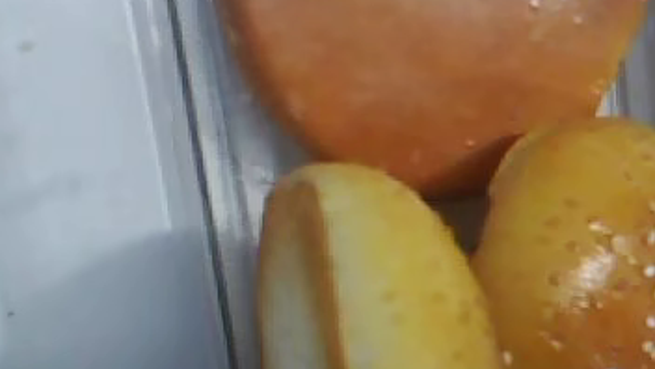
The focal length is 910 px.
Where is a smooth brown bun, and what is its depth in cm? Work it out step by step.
Position in the image: (423, 15)
Endpoints: (227, 31), (635, 31)
Apparent span = 635 - 227 = 408 px
Actual span: about 8.7 cm
Distance from the camera = focal length * actual span / apparent span = 910 * 8.7 / 408 = 19.4 cm
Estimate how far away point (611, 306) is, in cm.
15.3
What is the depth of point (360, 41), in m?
0.177
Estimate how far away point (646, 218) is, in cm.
15.8
